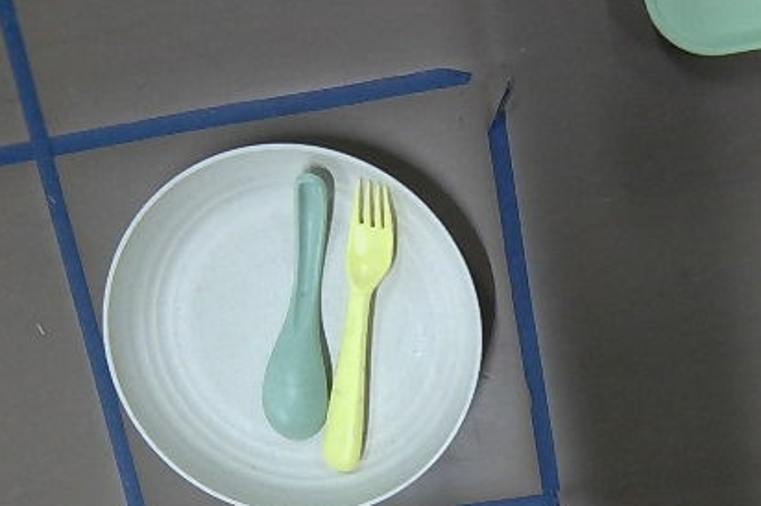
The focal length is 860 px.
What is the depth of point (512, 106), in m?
0.445
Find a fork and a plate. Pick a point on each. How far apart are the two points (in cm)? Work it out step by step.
Fork: pixel (372, 220), depth ≈ 44.8 cm
Plate: pixel (200, 276), depth ≈ 47.0 cm
Offset in the image plane ≈ 10.1 cm
Depth offset = 47.0 - 44.8 = 2.2 cm
Distance = √(offset in the image plane² + depth offset²) = √(10.1² + 2.2²) = 10.3 cm
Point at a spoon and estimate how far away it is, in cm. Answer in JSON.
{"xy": [294, 377], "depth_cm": 46.8}
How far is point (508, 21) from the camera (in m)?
0.436
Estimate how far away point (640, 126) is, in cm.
44.4
